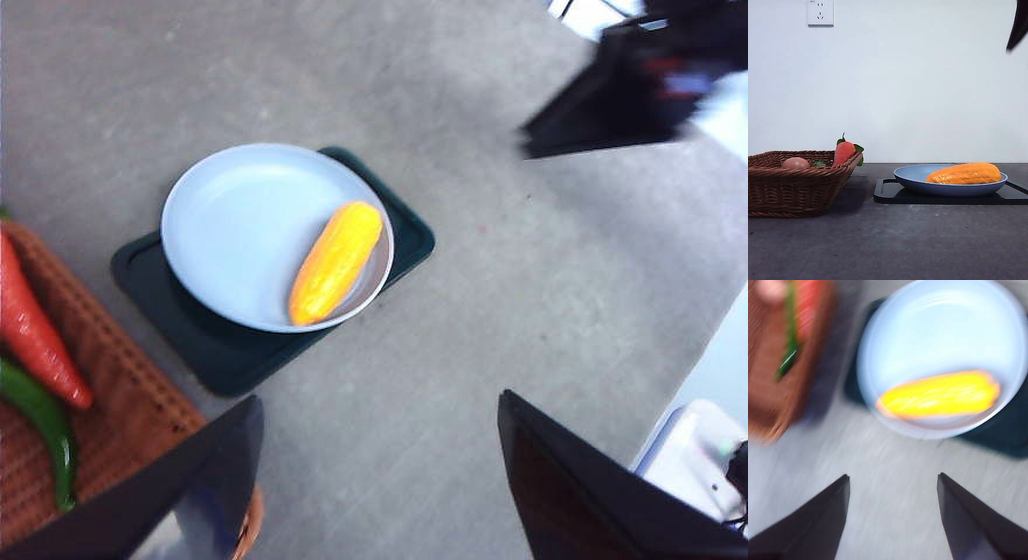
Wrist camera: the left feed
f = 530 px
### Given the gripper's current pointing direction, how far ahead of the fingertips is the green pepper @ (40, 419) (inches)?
7.3 inches

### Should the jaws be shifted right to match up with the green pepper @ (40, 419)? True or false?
false

